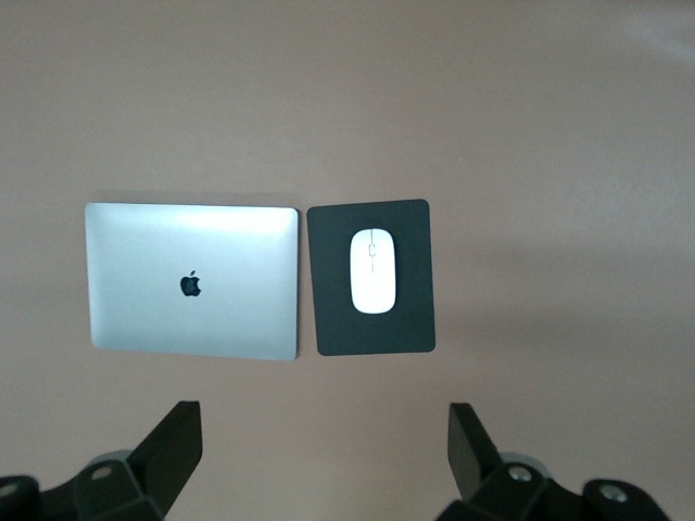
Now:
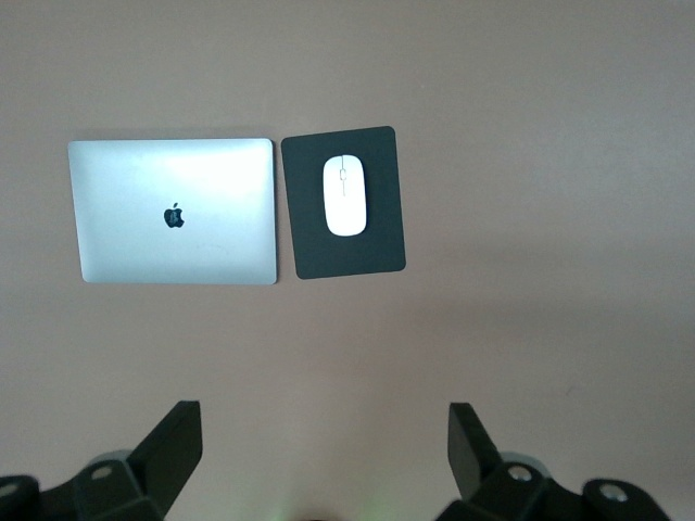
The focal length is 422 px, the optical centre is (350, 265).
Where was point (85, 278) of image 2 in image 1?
[95, 344]
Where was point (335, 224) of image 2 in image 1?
[361, 300]
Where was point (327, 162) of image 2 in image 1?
[355, 235]
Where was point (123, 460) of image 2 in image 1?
on the gripper
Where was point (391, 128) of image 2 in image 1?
[425, 202]
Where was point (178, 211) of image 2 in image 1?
[195, 279]
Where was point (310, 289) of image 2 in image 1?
[331, 366]
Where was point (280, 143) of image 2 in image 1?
[306, 213]
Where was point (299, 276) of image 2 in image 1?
[320, 352]
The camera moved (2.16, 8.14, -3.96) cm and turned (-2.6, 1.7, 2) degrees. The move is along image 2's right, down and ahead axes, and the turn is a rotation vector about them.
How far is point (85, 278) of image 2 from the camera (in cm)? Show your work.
Match in image 1: (95, 344)
Lens distortion: small
Corrected for the turn = (95, 344) rotated by (2.6, -1.7, -2) degrees = (82, 335)
Parallax in y = 335 − 278 = 57 px
Pixels from centre = 335 − 265 = 70 px
Depth = (focal length × move down − pixels from centre × move ahead) ÷ parallax = (422 × 8.14 − 70 × (-3.96)) ÷ 57 = (3435.08 − (-277.2)) ÷ 57 = 3712.28 ÷ 57 = 65.1 cm
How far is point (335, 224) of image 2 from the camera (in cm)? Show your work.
Match in image 1: (361, 300)
Lens distortion: small
Corrected for the turn = (361, 300) rotated by (2.6, -1.7, -2) degrees = (349, 281)
Parallax in y = 281 − 224 = 57 px
Pixels from centre = 281 − 265 = 16 px
Depth = (focal length × move down − pixels from centre × move ahead) ÷ parallax = (422 × 8.14 − 16 × (-3.96)) ÷ 57 = (3435.08 − (-63.36)) ÷ 57 = 3498.44 ÷ 57 = 61.4 cm
